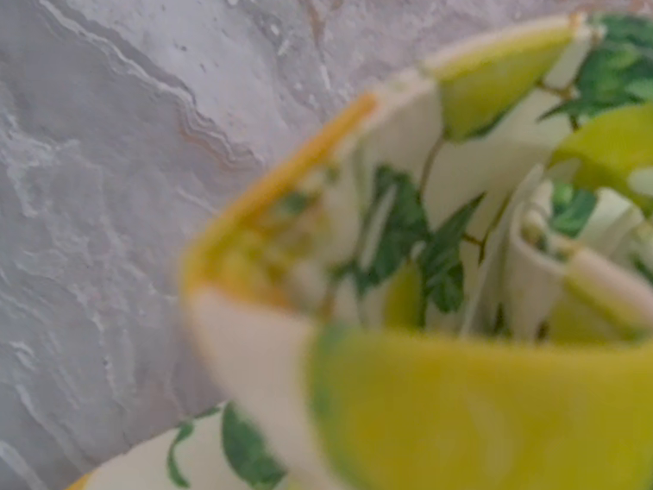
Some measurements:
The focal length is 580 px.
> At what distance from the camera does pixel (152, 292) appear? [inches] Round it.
6 in
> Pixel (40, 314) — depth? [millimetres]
174 mm
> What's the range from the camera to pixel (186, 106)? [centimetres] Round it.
17 cm
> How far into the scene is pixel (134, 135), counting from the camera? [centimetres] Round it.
17 cm
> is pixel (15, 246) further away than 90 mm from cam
Yep
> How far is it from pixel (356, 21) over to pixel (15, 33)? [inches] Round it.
4 in
